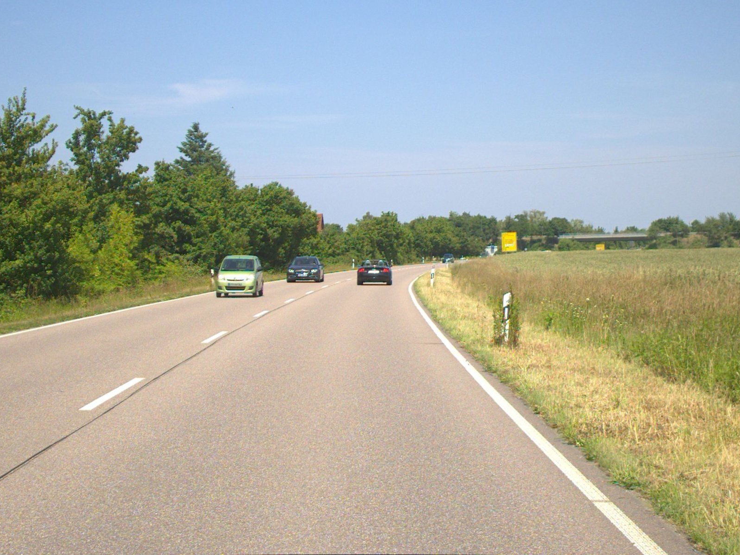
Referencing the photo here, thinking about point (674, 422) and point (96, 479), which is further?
point (674, 422)

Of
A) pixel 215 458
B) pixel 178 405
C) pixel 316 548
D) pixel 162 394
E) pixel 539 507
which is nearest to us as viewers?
pixel 316 548

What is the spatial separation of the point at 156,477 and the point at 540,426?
459 cm

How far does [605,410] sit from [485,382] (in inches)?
164

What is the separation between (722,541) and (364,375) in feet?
38.7

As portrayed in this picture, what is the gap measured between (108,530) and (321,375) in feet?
36.2

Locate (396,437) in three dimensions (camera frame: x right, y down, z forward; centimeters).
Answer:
(22, 133, 1329)

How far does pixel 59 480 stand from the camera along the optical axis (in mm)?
10611

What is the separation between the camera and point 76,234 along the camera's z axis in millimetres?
52494

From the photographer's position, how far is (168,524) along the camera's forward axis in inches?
354

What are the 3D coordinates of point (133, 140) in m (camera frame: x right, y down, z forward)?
(-10.91, -6.26, 72.86)

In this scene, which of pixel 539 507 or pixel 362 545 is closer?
pixel 362 545

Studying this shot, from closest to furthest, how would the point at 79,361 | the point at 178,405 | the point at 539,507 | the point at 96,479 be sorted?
1. the point at 539,507
2. the point at 96,479
3. the point at 178,405
4. the point at 79,361

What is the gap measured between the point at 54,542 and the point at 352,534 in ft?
5.26

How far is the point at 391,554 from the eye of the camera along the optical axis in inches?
323

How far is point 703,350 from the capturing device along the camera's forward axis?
62.4 ft

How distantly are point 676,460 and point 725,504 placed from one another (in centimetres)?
204

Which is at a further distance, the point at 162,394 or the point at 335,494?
the point at 162,394

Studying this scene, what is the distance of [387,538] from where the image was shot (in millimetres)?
8584

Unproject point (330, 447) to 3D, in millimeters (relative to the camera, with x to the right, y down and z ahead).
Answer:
(-312, 1345, 12653)

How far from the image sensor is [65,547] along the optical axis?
8.26 metres

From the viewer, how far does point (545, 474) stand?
11.2 metres

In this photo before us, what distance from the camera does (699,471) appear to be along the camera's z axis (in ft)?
34.7
